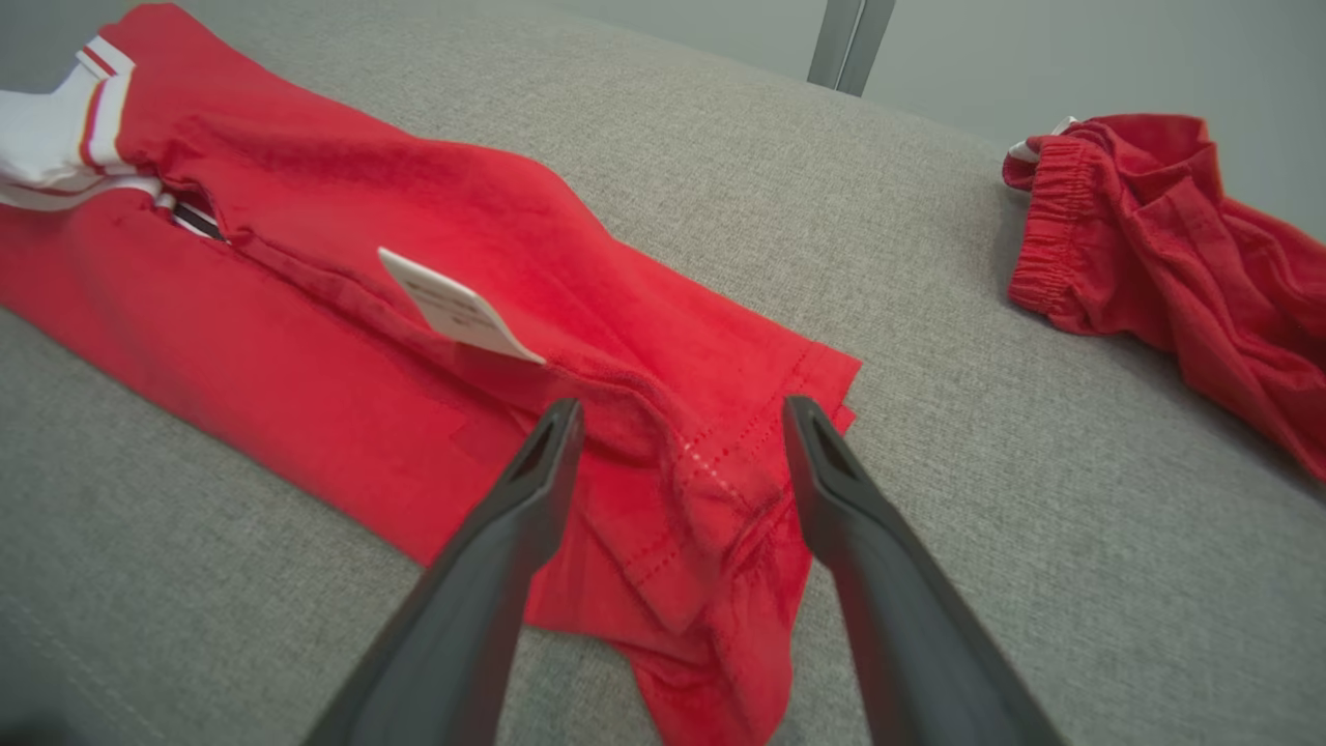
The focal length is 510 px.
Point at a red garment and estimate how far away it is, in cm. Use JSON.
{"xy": [255, 327], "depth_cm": 16.3}
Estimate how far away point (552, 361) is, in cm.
13.9
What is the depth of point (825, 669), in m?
0.123
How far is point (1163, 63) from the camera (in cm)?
45.5
